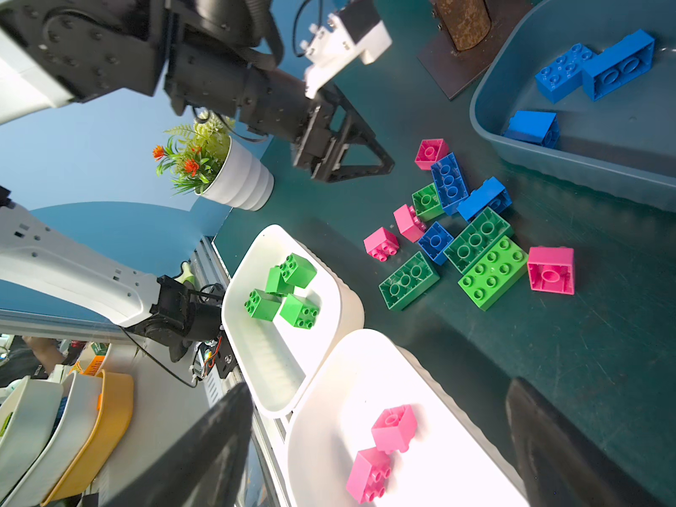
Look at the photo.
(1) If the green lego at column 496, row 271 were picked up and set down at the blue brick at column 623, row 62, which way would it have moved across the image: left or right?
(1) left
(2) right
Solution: (2) right
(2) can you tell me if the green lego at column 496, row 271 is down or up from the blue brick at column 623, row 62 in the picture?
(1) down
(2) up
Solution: (1) down
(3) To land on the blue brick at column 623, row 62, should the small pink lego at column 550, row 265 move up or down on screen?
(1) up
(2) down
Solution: (1) up
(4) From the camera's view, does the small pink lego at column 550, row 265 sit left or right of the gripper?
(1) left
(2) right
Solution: (2) right
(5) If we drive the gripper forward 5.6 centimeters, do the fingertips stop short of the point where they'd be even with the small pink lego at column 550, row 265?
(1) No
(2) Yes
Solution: (2) Yes
